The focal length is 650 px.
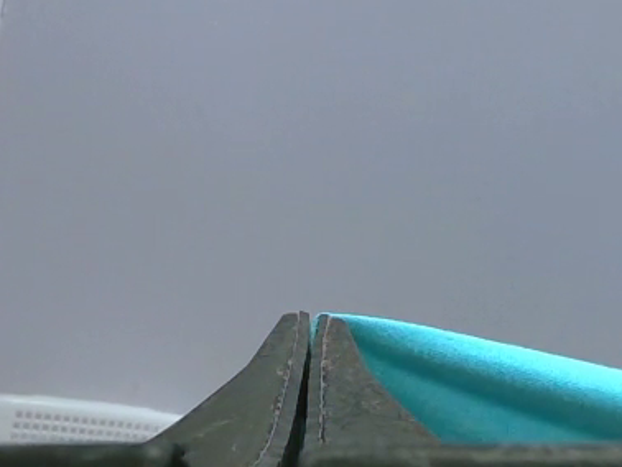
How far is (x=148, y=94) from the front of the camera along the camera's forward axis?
66.5 centimetres

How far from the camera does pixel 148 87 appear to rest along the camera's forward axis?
26.12 inches

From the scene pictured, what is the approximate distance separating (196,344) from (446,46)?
437 mm

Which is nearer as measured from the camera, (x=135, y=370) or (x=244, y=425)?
(x=244, y=425)

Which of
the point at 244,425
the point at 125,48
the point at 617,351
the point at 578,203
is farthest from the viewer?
the point at 617,351

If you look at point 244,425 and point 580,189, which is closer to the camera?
point 244,425

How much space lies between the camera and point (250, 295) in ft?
2.426

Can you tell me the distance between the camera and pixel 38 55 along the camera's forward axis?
65.6 centimetres

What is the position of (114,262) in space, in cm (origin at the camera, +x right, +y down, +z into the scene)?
(-22.0, 3.3, 73.1)

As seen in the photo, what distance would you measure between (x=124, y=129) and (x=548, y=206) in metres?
0.461

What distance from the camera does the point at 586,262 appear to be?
717mm

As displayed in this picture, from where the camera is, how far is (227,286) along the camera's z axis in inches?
29.02

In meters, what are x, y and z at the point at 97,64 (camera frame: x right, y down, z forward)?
(-0.212, -0.168, 0.658)

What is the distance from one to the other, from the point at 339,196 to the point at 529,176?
0.206m

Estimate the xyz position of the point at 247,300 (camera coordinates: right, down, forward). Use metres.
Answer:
(-0.072, 0.077, 0.743)

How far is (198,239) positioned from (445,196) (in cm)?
27.4

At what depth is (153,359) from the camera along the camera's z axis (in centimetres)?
77.9

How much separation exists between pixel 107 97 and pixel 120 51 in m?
0.048

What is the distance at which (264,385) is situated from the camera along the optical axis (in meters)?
0.098

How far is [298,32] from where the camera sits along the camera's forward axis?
2.112 feet

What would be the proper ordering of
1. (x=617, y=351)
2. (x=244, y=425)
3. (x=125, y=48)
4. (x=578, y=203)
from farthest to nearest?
(x=617, y=351) > (x=578, y=203) > (x=125, y=48) > (x=244, y=425)

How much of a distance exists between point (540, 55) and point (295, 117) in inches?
10.14

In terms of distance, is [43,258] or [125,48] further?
[43,258]
